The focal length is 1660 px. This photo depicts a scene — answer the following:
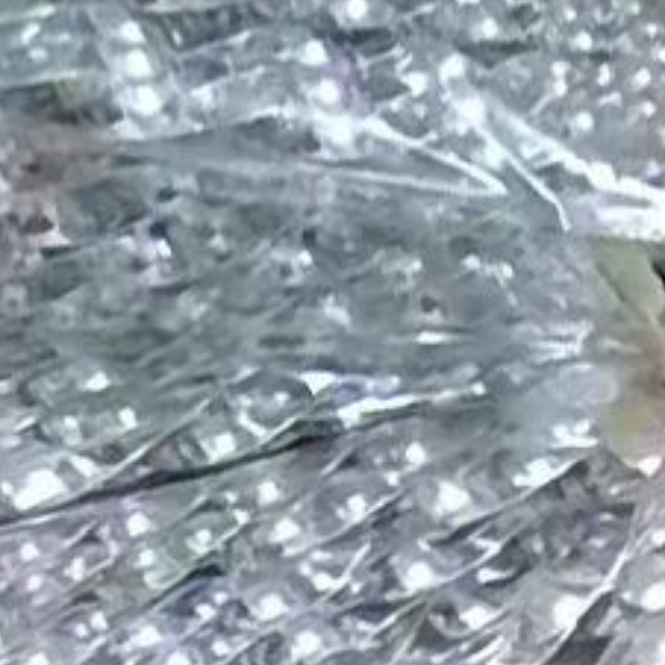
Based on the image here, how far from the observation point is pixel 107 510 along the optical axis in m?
0.58

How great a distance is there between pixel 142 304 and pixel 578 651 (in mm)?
233

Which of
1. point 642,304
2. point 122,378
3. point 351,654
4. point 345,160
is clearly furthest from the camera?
point 642,304

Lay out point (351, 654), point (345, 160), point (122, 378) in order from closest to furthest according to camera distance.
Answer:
point (351, 654), point (345, 160), point (122, 378)

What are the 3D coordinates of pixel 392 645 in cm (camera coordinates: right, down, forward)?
(1.8, 9.3, 48.8)

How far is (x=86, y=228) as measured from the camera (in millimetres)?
609

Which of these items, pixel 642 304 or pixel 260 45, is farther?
pixel 642 304

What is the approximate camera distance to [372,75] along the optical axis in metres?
0.58

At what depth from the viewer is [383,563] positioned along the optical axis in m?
0.52

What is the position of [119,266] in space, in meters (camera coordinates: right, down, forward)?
(-0.079, -0.024, 0.615)

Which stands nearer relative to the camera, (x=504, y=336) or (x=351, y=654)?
(x=351, y=654)

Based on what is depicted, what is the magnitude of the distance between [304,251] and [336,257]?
1.4cm

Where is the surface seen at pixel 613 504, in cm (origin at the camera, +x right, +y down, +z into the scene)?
(9.2, 5.6, 54.0)

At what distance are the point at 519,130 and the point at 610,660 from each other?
0.629 ft

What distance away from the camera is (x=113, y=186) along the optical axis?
58.7 centimetres

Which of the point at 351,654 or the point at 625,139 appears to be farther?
the point at 625,139

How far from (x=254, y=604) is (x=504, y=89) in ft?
0.68

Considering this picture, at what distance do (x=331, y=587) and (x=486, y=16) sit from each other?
0.716 ft

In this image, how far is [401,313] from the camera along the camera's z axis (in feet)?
2.14

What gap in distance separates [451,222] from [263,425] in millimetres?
102

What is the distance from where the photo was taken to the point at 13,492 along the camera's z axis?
1.891 feet

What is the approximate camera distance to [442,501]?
0.53 meters

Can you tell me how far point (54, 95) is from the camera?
515mm
